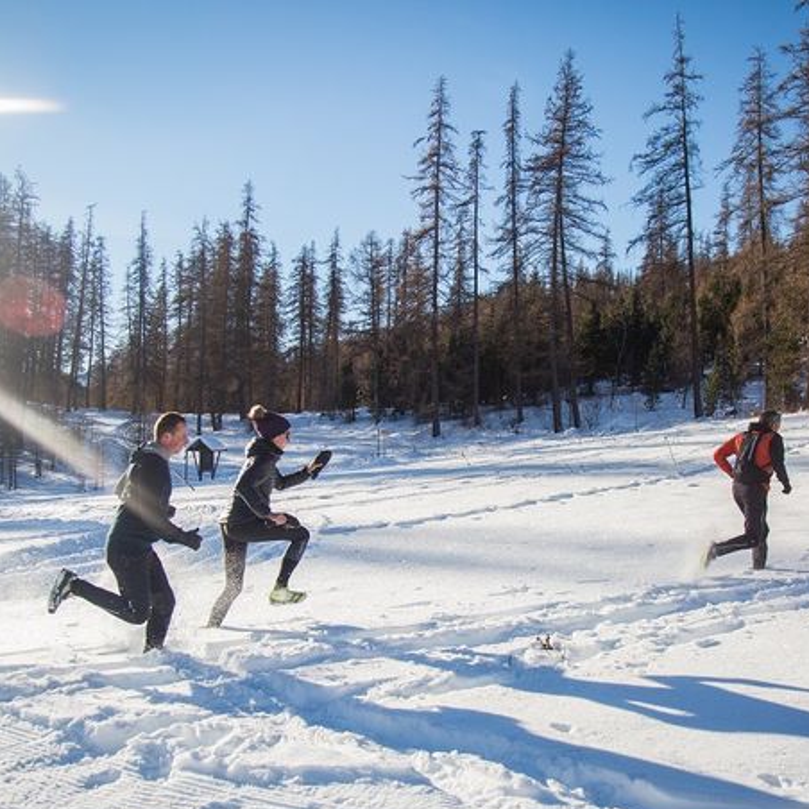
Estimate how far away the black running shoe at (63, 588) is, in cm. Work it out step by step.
Edges: (71, 570), (50, 613)
Physical size across the view ~ 35.5 cm
Apparent size = sqrt((71 - 50)**2 + (613 - 570)**2) = 48 px
Focal length ~ 630 px
Distance = focal length * physical size / apparent size = 630 * 35.5 / 48 = 465.9 cm
